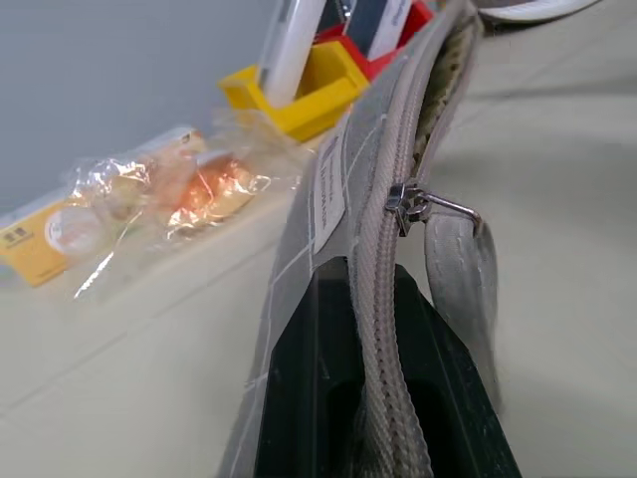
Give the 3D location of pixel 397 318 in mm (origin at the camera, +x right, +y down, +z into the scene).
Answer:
(13, 13, 66)

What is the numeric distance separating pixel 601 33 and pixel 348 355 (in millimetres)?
482

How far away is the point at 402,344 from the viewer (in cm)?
6.3

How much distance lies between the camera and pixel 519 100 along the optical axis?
32.6 cm

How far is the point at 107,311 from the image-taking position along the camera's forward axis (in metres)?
0.282

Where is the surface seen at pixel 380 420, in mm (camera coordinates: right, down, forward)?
(9, 27, 57)

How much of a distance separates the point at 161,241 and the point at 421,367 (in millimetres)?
312

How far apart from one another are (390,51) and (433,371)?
470 mm

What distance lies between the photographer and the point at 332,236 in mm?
114

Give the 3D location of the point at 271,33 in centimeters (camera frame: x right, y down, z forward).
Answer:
(-5.8, -25.4, 48.1)

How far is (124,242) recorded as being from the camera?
13.65 inches

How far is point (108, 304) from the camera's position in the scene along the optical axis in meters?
0.290

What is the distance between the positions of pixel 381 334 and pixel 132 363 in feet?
0.663

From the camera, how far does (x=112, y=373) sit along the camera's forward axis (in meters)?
0.219

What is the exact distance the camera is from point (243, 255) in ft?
0.926

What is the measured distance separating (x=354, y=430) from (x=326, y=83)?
1.518 feet

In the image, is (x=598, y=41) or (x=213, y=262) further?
(x=598, y=41)

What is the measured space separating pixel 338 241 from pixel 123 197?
331 millimetres

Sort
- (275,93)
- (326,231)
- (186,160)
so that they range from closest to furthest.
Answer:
(326,231)
(186,160)
(275,93)

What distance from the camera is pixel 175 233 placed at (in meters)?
0.335

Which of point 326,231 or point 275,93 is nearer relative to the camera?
point 326,231

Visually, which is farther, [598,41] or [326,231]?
[598,41]

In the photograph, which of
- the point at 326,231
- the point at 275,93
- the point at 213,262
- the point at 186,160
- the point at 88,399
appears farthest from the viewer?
the point at 275,93
